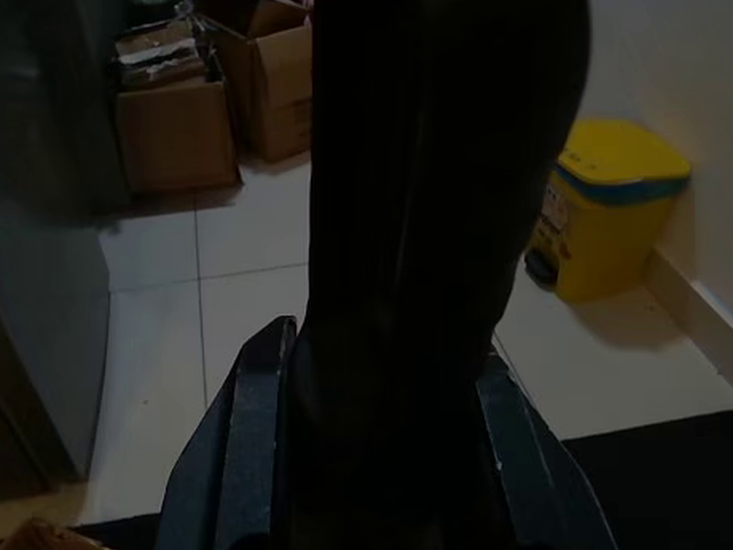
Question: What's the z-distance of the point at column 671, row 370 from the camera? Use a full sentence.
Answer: The z-distance from the camera to the point at column 671, row 370 is 40.9 inches.

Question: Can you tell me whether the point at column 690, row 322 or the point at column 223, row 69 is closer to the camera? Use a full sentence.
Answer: From the camera's viewpoint, the closer of the point at column 690, row 322 and the point at column 223, row 69 is the point at column 690, row 322.

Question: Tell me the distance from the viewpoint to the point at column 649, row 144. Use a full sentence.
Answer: Judging by eye, the point at column 649, row 144 is 41.8 inches from the camera.

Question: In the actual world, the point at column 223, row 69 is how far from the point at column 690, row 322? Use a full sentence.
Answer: The point at column 223, row 69 and the point at column 690, row 322 sit about 41.0 inches from each other.

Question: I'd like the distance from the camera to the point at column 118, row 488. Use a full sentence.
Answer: The point at column 118, row 488 lies at roughly 34.3 inches from the camera.

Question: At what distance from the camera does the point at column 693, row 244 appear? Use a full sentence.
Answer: The picture puts the point at column 693, row 244 at a depth of 41.3 inches.

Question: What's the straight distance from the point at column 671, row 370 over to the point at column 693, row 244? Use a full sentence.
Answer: As the crow flies, the point at column 671, row 370 to the point at column 693, row 244 is 8.0 inches.

